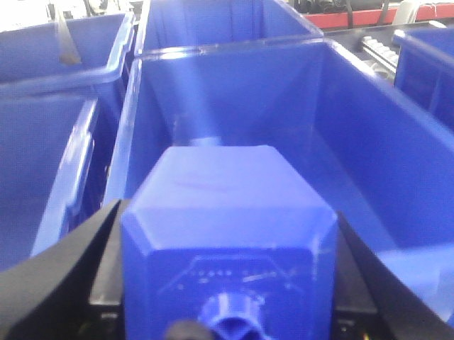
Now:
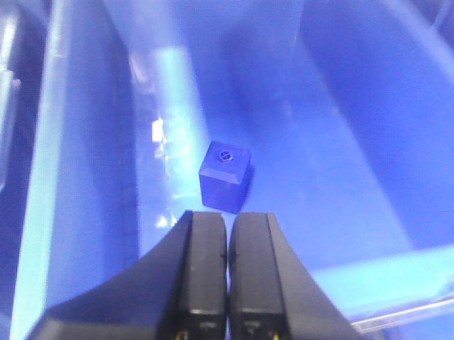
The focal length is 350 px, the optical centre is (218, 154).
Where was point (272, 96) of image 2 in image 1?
hidden
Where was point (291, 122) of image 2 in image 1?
hidden
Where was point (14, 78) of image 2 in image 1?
[92, 138]
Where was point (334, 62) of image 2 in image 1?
[345, 144]
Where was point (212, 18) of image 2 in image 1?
[241, 112]
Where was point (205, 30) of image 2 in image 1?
[235, 122]
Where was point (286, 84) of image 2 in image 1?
[305, 164]
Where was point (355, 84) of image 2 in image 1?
[364, 158]
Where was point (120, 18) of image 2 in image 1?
[168, 111]
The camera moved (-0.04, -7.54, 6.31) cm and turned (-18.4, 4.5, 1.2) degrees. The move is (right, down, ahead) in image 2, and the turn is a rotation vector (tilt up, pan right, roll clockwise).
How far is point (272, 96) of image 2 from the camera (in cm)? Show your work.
In image 1: hidden, so can't triangulate
Estimated depth ~ 51.4 cm
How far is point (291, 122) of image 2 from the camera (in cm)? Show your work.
In image 1: hidden, so can't triangulate
Estimated depth ~ 48.2 cm
